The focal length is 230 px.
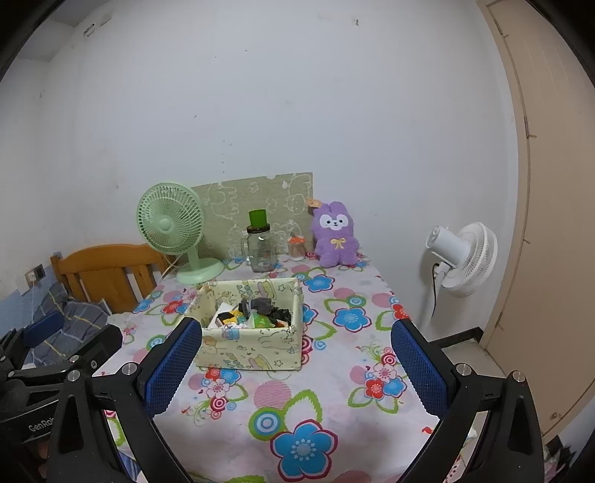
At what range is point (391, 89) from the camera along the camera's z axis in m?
0.61

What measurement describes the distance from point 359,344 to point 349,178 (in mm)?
559

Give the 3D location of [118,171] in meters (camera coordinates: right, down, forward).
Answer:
(-0.722, -0.337, 0.675)

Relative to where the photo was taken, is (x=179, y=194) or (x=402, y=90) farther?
(x=402, y=90)

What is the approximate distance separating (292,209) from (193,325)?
70.9 cm

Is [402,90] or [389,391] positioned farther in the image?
[402,90]

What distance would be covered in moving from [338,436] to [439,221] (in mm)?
873

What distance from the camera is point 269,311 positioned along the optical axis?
1.333ft

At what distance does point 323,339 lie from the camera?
0.41m

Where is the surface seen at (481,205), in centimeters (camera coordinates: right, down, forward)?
(84.6, -22.5, 77.5)

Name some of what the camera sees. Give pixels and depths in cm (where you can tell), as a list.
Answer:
- beige door [550, 222]
- white standing fan [464, 258]: 64.1 cm

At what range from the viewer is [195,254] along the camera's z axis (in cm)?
70.5

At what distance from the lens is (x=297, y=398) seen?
291 mm

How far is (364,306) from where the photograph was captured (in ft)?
1.60

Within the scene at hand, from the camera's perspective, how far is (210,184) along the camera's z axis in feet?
2.41

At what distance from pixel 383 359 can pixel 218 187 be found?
0.71 m

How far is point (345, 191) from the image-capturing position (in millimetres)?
759

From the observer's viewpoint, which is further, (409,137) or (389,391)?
(409,137)
